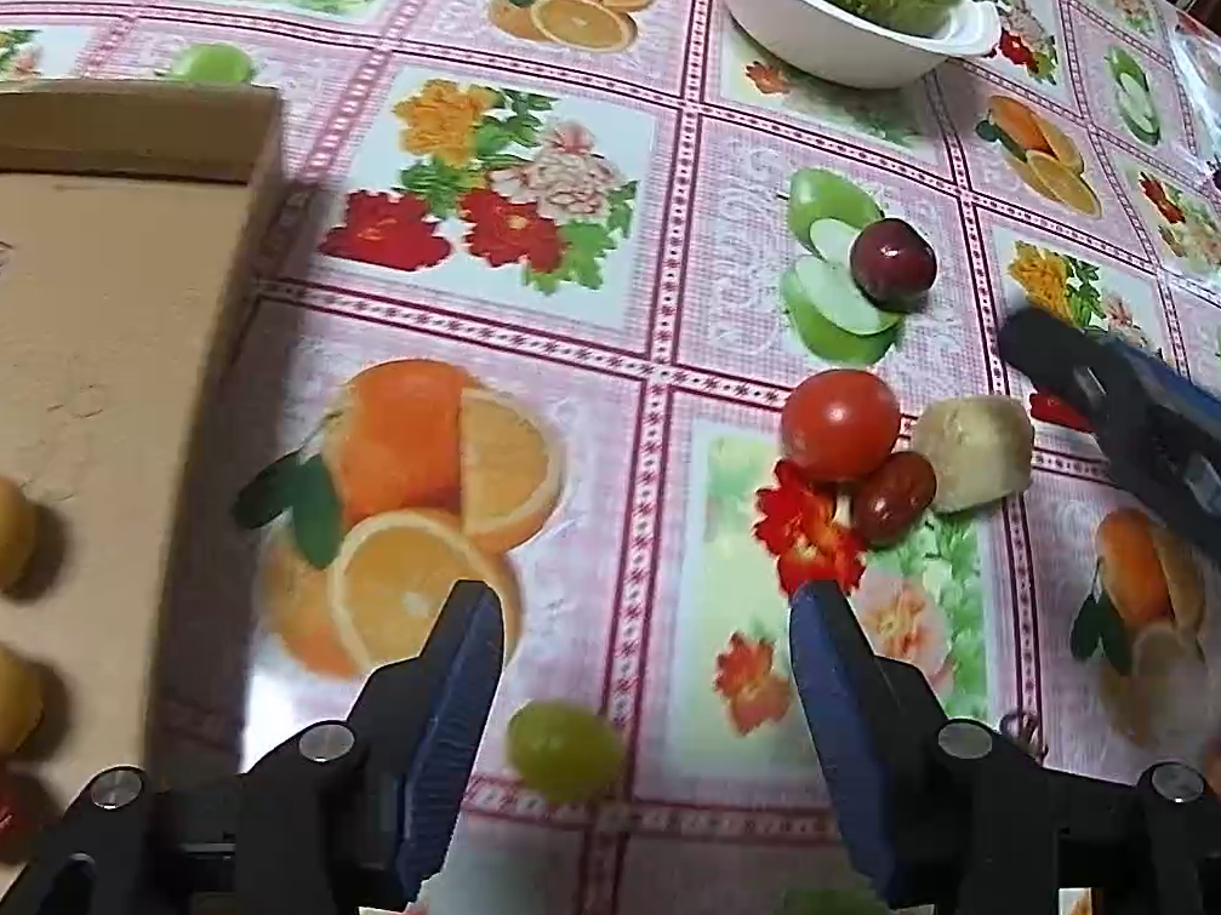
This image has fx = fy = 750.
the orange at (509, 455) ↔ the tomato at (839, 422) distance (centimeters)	8.5
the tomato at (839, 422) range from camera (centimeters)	18.9
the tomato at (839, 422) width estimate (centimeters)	3.2
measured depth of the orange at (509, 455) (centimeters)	19.0
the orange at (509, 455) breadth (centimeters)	2.6
